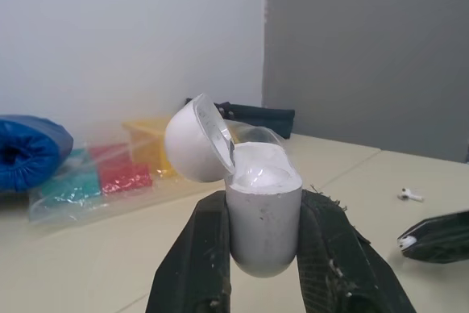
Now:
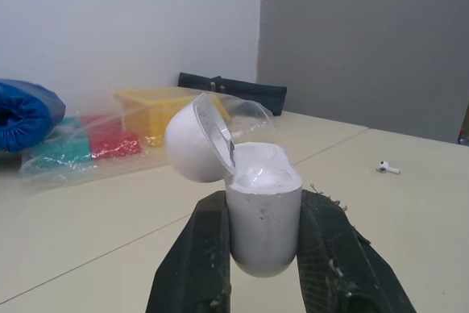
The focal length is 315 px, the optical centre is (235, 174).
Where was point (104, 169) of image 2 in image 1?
[115, 206]
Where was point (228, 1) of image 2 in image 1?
[232, 29]
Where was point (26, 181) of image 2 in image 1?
[35, 224]
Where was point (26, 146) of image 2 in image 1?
[35, 185]
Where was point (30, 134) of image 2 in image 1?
[38, 172]
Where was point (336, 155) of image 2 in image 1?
[354, 181]
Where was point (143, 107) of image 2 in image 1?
[152, 139]
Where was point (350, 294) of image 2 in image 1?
on the gripper
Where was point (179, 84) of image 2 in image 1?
hidden
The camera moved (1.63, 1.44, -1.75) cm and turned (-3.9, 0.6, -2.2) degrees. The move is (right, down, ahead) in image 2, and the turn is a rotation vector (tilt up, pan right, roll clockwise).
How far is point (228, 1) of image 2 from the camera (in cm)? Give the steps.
Same point in image 1: (232, 29)
Lens distortion: small
Corrected for the turn = (232, 29) rotated by (3.9, -0.6, 2.2) degrees = (235, 2)
Parallax in x = 235 - 228 = 7 px, too small to triangulate
Depth ~ 83.4 cm
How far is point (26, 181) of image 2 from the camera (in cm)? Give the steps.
Same point in image 1: (35, 224)
Lens distortion: small
Corrected for the turn = (35, 224) rotated by (3.9, -0.6, 2.2) degrees = (31, 195)
Parallax in y = 195 - 181 = 14 px
Pixels from centre = 195 - 174 = 21 px
Depth = (focal length * move down - pixels from centre * move ahead) / parallax = (315 * 1.44 - 21 * (-1.75)) / 14 = (453.6 - (-36.75)) / 14 = 490.35 / 14 = 35.0 cm
